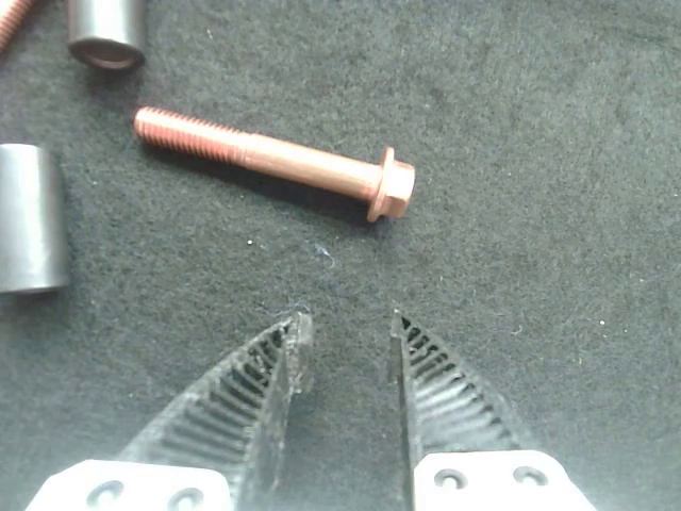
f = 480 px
Between the bolt seen at [278, 162] and point [596, 195], the one more in the foreground is the bolt seen at [278, 162].
Between point [39, 67] and point [660, 65], the one more in the foreground is point [39, 67].
Between point [116, 292] and point [128, 476], the one more in the foreground is point [128, 476].
Between point [660, 114] and point [16, 151], the one more in the foreground is point [16, 151].
The direct distance between the bolt seen at [278, 162] and point [16, 151] works out to 65mm.
